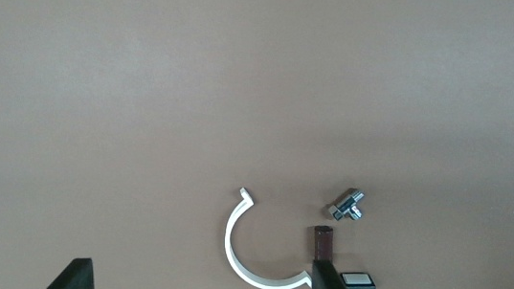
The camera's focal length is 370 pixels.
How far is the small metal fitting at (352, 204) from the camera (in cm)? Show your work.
Real span ≈ 5.7 cm
Endpoints: (335, 218), (363, 196)
Span in the image = √((363 - 335)² + (218 - 196)²) = 36 px
Depth = focal length × real span / span in the image = 370 × 5.7 / 36 = 58.6 cm
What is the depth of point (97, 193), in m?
0.622
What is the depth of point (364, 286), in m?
0.588
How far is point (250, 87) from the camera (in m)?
0.590
